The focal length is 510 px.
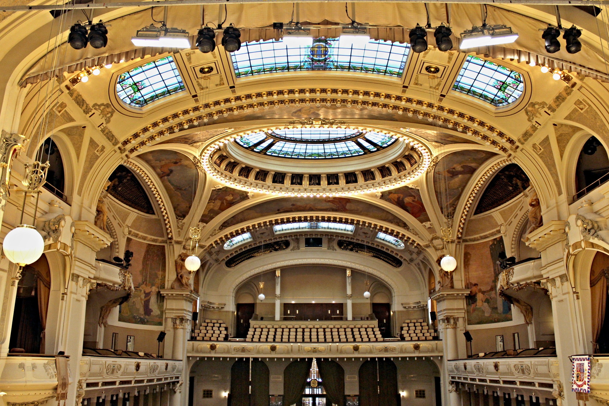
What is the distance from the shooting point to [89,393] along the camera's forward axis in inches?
683

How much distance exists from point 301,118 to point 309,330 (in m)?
17.5

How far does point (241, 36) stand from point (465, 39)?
4.75 m

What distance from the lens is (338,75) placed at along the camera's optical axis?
53.2 feet

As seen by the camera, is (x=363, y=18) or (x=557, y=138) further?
(x=557, y=138)

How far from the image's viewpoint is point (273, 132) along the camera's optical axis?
24.3 meters

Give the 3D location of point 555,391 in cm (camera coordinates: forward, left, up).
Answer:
(1567, -778, -584)

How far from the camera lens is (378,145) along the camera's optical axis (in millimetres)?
25094

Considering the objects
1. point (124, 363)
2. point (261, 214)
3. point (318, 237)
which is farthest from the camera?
point (318, 237)

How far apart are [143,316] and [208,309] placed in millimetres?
7682

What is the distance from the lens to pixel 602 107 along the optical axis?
1329 cm

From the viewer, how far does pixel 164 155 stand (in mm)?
22281

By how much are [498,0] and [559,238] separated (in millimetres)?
9910

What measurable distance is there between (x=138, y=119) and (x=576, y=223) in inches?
557

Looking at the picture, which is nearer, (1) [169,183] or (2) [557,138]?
(2) [557,138]

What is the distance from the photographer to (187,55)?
14.7m

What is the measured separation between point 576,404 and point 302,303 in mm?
22787

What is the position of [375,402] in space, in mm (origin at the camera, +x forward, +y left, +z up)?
(31625, -4445, -12475)

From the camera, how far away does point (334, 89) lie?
1647 cm

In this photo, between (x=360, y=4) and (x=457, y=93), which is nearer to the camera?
(x=360, y=4)

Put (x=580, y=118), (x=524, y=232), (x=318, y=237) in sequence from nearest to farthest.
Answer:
1. (x=580, y=118)
2. (x=524, y=232)
3. (x=318, y=237)

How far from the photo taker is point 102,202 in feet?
61.6

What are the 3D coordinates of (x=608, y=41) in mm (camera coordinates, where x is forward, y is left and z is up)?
(10172, -6113, 3251)
